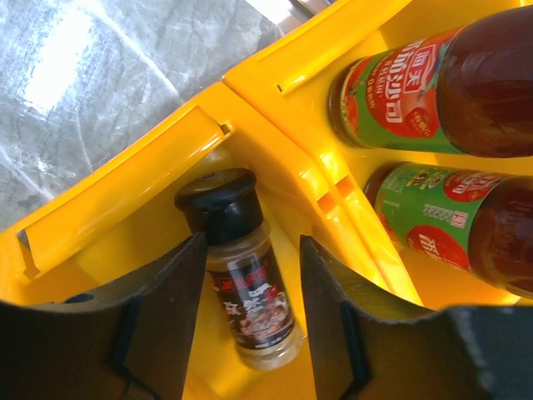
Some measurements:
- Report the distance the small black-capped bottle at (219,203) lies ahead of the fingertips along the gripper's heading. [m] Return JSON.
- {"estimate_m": 0.006}
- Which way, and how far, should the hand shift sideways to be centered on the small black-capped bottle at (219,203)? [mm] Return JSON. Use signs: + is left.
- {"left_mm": 14}
